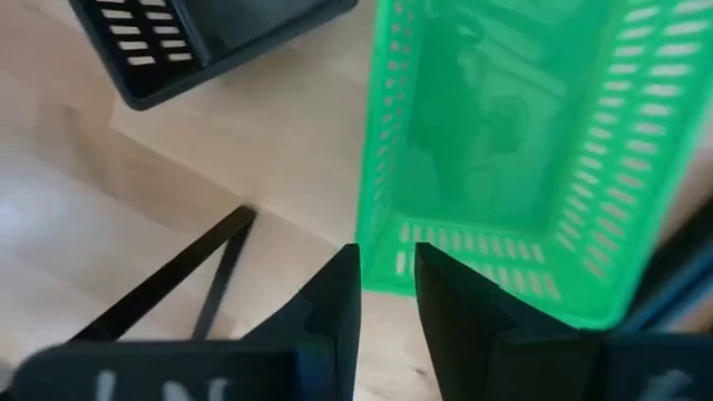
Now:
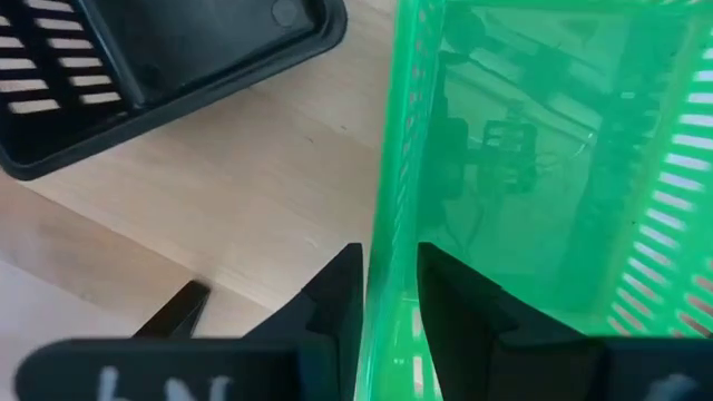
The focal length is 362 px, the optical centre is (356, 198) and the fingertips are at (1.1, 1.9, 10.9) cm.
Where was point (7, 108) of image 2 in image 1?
[126, 61]
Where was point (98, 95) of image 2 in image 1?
[178, 54]
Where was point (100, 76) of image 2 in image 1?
[179, 40]
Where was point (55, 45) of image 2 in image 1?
[150, 17]
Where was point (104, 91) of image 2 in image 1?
[182, 52]
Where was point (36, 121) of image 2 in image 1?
[142, 71]
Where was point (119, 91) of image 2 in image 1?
[192, 52]
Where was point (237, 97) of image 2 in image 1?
[275, 53]
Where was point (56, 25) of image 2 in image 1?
[148, 1]
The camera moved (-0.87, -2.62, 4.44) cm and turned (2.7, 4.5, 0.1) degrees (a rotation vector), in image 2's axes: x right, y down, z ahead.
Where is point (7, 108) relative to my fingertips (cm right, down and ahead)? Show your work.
Match in image 1: (126, 61)
Lens distortion: small
Without the rotation = (126, 61) rotated by (-2.7, -4.5, -0.1) degrees = (88, 74)
Parallax in x = 88 − 7 = 81 px
Pixels from centre = 88 − 356 = -268 px
Depth = (focal length × move right − pixels from centre × move ahead) ÷ parallax = (362 × (-0.87) − (-268) × 4.44) ÷ 81 = (-314.94 − (-1189.92)) ÷ 81 = 874.98 ÷ 81 = 10.8 cm
Right of the camera ≈ -10.6 cm
Down from the camera ≈ -2.7 cm
Offset = (right, down, depth) − fingertips = (-10.6, -2.7, 10.8) − (1.1, 1.9, 10.9) = (-11.7, -4.6, -0.1) cm
If I closed now, would that point be between the fingertips? no
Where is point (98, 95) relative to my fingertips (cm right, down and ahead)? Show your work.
Match in image 1: (178, 54)
Lens distortion: small
Without the rotation = (178, 54) rotated by (-2.7, -4.5, -0.1) degrees = (145, 68)
Parallax in x = 145 − 98 = 47 px
Pixels from centre = 145 − 356 = -211 px
Depth = (focal length × move right − pixels from centre × move ahead) ÷ parallax = (362 × (-0.87) − (-211) × 4.44) ÷ 47 = (-314.94 − (-936.84)) ÷ 47 = 621.9 ÷ 47 = 13.2 cm
Right of the camera = (x − centre x) × depth ÷ focal length = (98 − 356) × 13.2 ÷ 362 = -9.4 cm
Down from the camera = (y − centre y) × depth ÷ focal length = (95 − 198) × 13.2 ÷ 362 = -3.8 cm
Offset = (right, down, depth) − fingertips = (-9.4, -3.8, 13.2) − (1.1, 1.9, 10.9) = (-10.5, -5.7, 2.3) cm
If I closed now, would that point be between the fingertips? no
